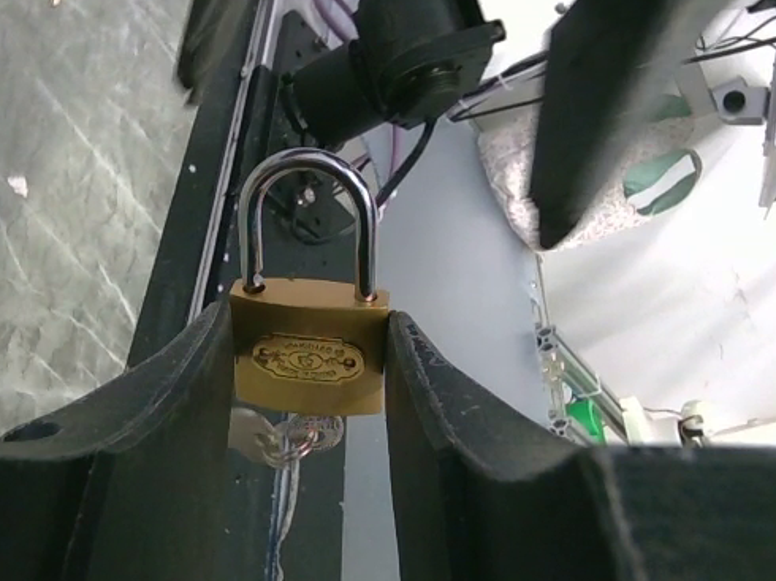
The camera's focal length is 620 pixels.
Can you tell how far the brass padlock @ x=308, y=336 is from the camera? A rough figure will do. Answer in a sentence. Answer: The distance from the camera to the brass padlock @ x=308, y=336 is 14 cm.
Estimate the physical length of the brass padlock @ x=308, y=336 from the picture. A rough figure will do. Answer in a sentence. Answer: The longest side of the brass padlock @ x=308, y=336 is approximately 6 cm.
More than 6 cm wide: is that true of the brass padlock @ x=308, y=336? (Y/N) Answer: N
